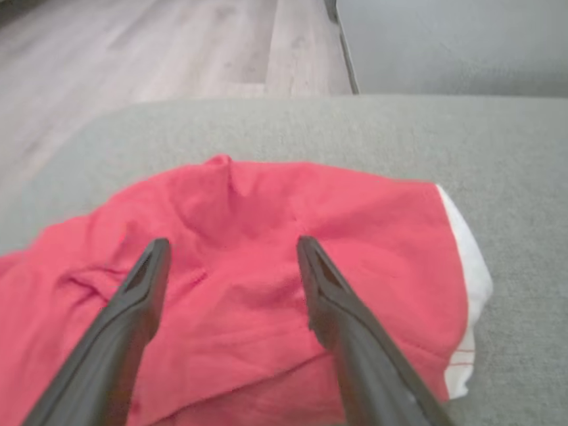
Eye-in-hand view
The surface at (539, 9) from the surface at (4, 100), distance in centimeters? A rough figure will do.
Just about 151 cm.

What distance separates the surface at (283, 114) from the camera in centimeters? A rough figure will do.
Its depth is about 30 cm.

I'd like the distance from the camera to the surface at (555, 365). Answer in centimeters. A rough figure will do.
Its depth is about 15 cm.

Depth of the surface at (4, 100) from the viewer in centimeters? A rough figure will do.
Around 103 cm.

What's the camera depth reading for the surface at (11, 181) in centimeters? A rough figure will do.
Somewhere near 75 cm.

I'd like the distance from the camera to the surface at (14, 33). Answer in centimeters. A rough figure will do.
About 150 cm.

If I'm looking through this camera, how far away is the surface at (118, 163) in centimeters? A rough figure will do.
The depth is 25 cm.

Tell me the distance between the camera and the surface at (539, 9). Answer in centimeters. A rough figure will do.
56 cm from the camera.

